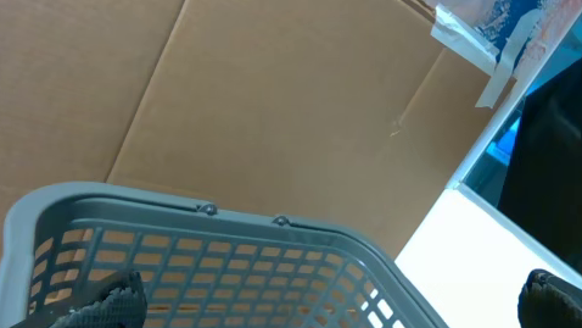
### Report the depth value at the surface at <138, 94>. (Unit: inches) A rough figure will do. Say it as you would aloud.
Seventeen inches

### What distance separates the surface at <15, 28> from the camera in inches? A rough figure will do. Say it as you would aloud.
Fifteen inches

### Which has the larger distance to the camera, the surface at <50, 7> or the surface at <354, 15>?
The surface at <354, 15>

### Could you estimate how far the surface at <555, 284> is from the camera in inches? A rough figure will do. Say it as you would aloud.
Three inches

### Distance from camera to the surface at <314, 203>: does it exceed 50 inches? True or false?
False

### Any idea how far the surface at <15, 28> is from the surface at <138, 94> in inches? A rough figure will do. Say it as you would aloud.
Five inches

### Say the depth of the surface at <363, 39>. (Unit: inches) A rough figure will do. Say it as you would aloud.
Twenty-one inches

